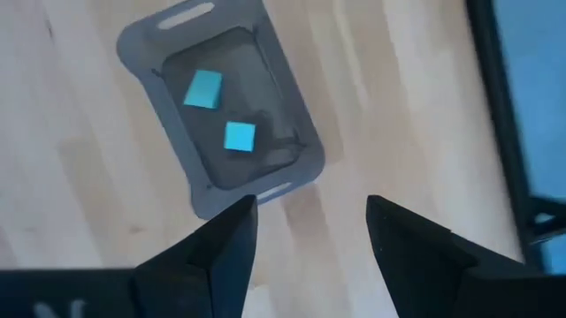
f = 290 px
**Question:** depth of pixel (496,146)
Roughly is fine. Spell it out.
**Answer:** Three hundred seventy-three millimetres

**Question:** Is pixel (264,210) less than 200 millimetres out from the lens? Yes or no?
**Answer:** No

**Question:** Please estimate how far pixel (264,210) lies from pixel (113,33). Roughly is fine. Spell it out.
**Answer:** Two hundred seventy-seven millimetres

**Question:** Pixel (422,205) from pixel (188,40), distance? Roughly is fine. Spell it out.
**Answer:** Three hundred fifty-seven millimetres

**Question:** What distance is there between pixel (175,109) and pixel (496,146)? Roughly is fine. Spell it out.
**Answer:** Four hundred fourteen millimetres

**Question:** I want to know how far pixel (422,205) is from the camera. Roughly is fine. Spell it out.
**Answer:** Three hundred seventy-seven millimetres

